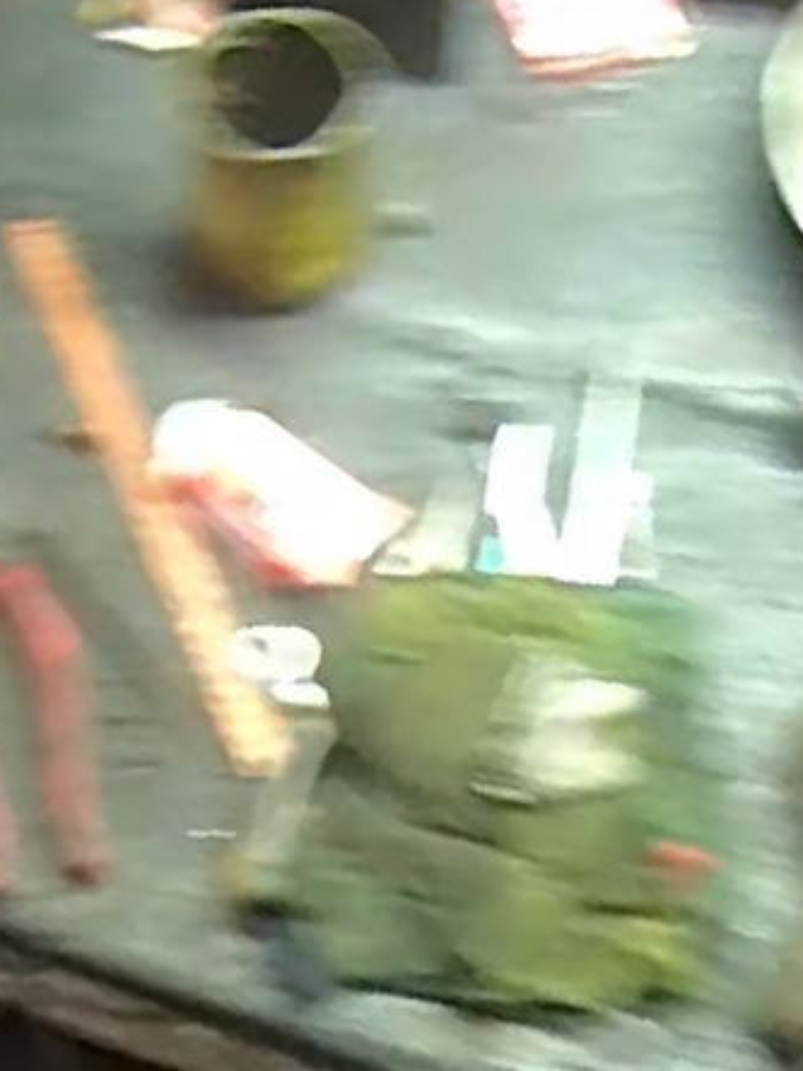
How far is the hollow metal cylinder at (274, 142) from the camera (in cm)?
67.6
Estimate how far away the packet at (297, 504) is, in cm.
64.5
